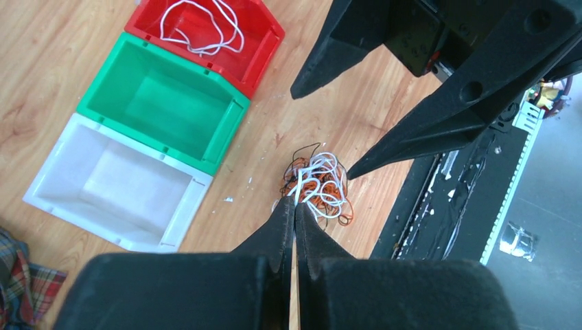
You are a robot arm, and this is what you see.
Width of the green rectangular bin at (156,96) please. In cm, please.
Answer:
11.9 cm
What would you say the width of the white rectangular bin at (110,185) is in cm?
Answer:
11.9 cm
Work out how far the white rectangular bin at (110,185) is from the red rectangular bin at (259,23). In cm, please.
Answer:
32.3 cm
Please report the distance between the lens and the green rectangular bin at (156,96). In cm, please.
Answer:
45.1 cm
